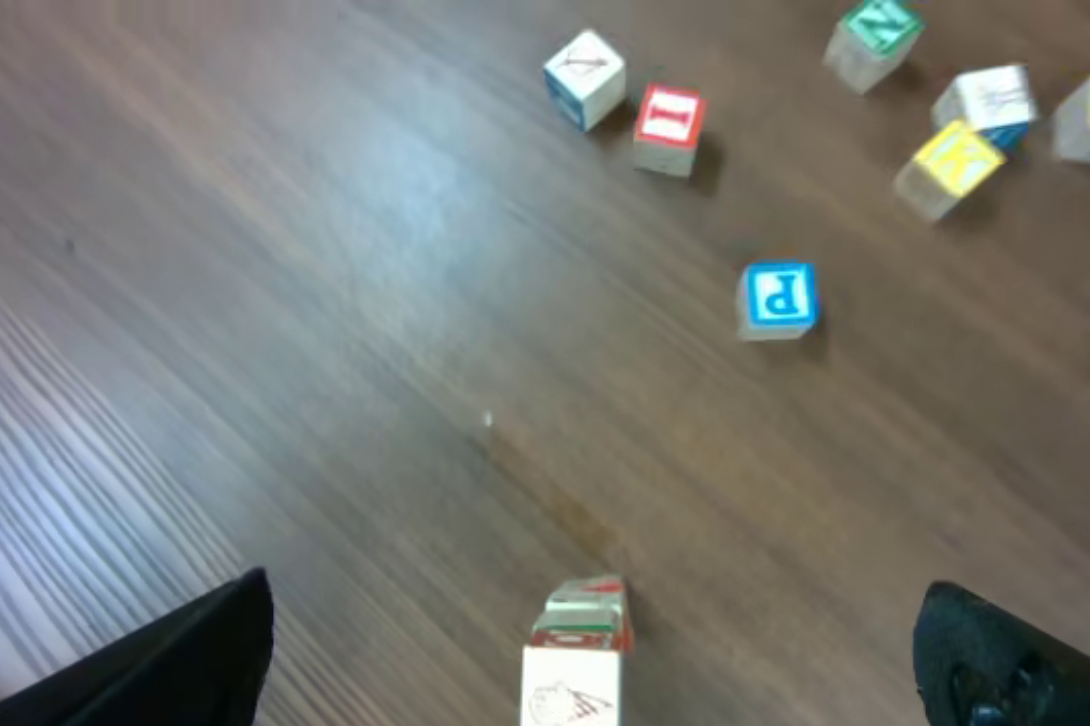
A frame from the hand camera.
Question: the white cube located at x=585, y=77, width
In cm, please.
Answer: 4cm wide.

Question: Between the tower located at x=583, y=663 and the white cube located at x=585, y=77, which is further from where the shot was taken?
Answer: I think the white cube.

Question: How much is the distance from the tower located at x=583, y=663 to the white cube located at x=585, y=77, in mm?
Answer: The distance is about 272mm.

